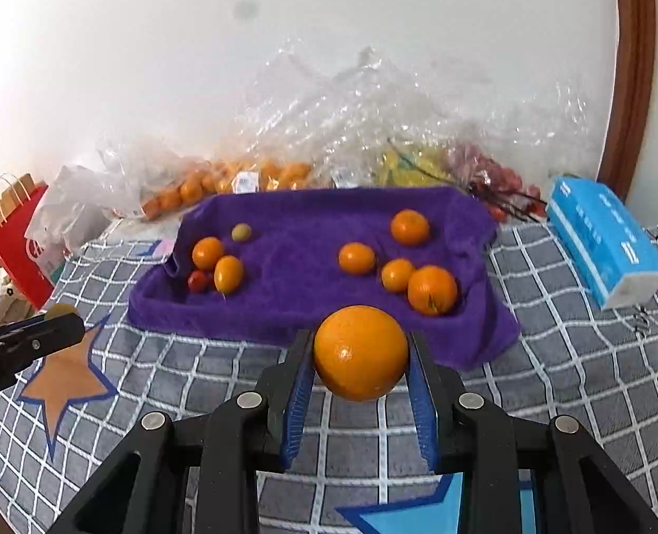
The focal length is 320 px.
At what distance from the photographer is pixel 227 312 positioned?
274 millimetres

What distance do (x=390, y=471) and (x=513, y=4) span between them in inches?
23.50

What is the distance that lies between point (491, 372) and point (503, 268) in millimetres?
129

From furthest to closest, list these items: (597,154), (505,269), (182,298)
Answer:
(597,154)
(182,298)
(505,269)

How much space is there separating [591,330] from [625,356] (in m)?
0.045

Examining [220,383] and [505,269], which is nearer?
[220,383]

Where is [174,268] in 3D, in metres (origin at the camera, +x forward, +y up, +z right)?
(0.344, -0.002, -0.179)

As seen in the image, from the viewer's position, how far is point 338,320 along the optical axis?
11.0cm

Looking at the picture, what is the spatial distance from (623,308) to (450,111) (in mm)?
347

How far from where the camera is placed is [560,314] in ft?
0.781

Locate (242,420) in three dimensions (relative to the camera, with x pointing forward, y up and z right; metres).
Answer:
(0.072, -0.038, -0.022)

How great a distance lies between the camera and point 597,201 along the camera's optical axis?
0.258 m

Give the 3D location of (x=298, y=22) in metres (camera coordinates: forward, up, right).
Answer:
(0.389, 0.371, -0.057)

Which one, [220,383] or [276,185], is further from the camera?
[276,185]

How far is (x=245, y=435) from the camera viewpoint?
70 millimetres

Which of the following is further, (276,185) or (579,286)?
(276,185)

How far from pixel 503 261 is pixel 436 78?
0.303 meters

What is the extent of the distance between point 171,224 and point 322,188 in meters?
0.252

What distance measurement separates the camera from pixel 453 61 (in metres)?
0.394

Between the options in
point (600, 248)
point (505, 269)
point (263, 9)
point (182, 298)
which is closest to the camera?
point (600, 248)

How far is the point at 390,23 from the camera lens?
1.225 feet

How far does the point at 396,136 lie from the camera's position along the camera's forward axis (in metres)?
0.402

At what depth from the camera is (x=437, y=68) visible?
40.5 centimetres
